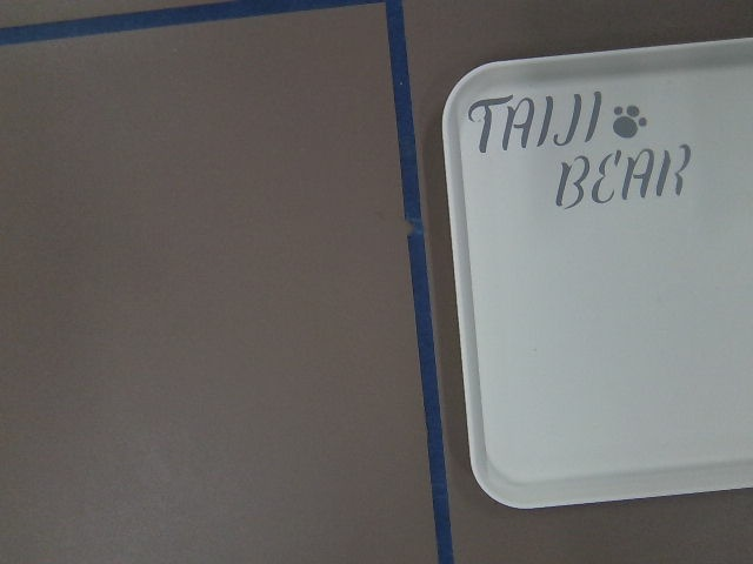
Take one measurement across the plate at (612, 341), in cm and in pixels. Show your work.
Actual span ≈ 26.9 cm
Opposite edges: (594, 53), (632, 498)
Span in pixels = √((632 − 594)² + (498 − 53)²) = 447 px
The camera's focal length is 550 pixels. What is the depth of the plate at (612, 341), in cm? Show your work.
Distance = focal length × actual span / span in pixels = 550 × 26.9 / 447 = 33.1 cm
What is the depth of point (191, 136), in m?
0.328
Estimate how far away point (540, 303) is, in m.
0.333
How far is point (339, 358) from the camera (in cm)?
34.0
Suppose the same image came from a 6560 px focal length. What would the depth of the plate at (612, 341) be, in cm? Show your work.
Distance = focal length × actual span / span in pixels = 6560 × 26.9 / 447 = 394.8 cm
